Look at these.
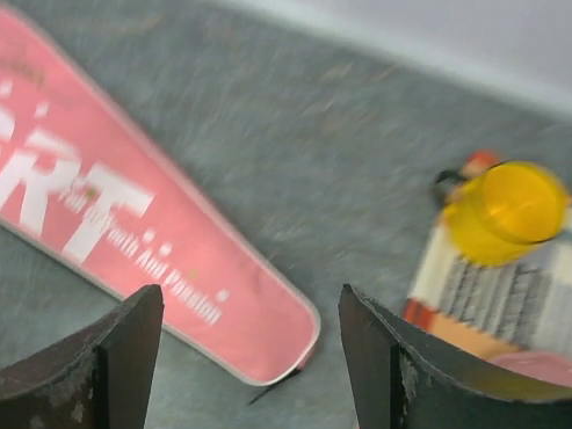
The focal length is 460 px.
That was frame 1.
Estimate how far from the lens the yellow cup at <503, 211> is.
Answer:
About 18.3 inches from the camera.
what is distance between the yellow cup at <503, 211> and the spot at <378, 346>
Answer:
approx 16.1 inches
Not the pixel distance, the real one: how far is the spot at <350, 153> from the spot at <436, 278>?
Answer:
7.1 inches
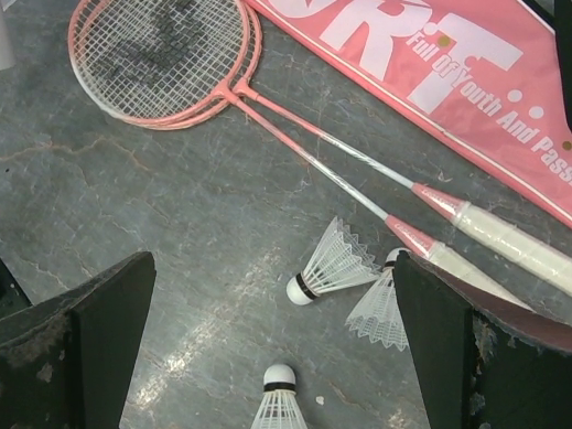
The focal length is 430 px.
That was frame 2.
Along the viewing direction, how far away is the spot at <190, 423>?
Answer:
15.0 inches or so.
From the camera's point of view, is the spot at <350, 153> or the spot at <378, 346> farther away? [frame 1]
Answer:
Looks like the spot at <350, 153>.
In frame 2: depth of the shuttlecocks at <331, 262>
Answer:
That's 13.8 inches.
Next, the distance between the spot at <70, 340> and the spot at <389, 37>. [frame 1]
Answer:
Best guess: 25.0 inches.
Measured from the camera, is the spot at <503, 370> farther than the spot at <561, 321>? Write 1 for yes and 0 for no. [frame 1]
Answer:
0
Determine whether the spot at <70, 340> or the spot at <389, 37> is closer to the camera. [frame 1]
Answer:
Looks like the spot at <70, 340>.
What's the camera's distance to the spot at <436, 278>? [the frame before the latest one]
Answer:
19.6 inches from the camera.
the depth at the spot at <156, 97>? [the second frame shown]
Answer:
I'd say 18.4 inches.
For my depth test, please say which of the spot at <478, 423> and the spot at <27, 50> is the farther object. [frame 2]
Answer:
I'd go with the spot at <27, 50>.
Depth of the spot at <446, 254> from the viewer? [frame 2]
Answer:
Estimated at 14.1 inches.
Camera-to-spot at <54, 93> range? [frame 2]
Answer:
About 20.3 inches.
